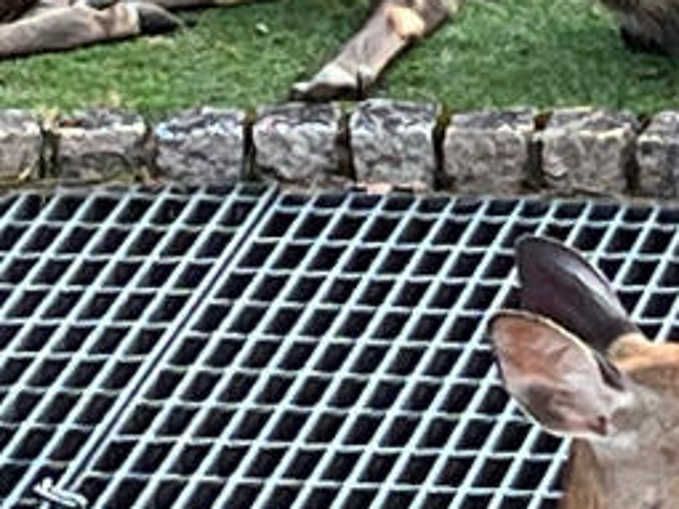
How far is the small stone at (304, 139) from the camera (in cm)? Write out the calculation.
Endpoints: (251, 144), (344, 144)
Actual size ≈ 15.7 cm
Size in the image = 344 - 251 = 93 px
Focal length ≈ 4170 px
Depth = focal length × actual size / size in the image = 4170 × 15.7 / 93 = 704.0 cm
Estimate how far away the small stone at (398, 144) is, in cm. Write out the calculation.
Endpoints: (393, 101), (393, 189)
Actual size ≈ 14.8 cm
Size in the image = 189 - 101 = 88 px
Depth = focal length × actual size / size in the image = 4170 × 14.8 / 88 = 701.3 cm
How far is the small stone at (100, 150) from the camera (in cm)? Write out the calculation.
Endpoints: (52, 146), (148, 146)
Actual size ≈ 16.1 cm
Size in the image = 148 - 52 = 96 px
Depth = focal length × actual size / size in the image = 4170 × 16.1 / 96 = 699.3 cm
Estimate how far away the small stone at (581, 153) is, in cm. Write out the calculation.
Endpoints: (538, 153), (632, 153)
Actual size ≈ 15.6 cm
Size in the image = 632 - 538 = 94 px
Depth = focal length × actual size / size in the image = 4170 × 15.6 / 94 = 692.0 cm
